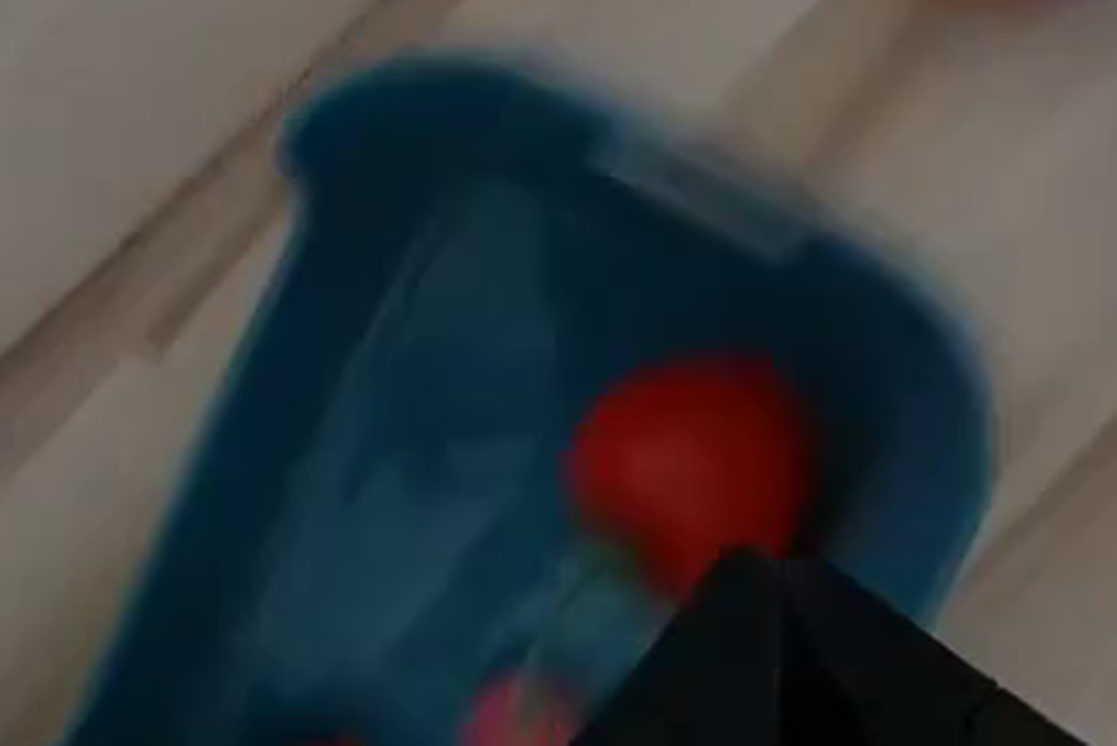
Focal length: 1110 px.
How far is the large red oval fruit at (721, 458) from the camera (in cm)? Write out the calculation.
Actual size: about 3.9 cm
Opposite edges: (586, 519), (804, 421)
Size in the image = sqrt((804 - 586)^2 + (519 - 421)^2) = 239 px
Distance = focal length * actual size / size in the image = 1110 * 3.9 / 239 = 18.1 cm
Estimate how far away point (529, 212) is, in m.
0.19
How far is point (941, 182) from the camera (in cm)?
20.0
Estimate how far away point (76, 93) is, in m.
0.19
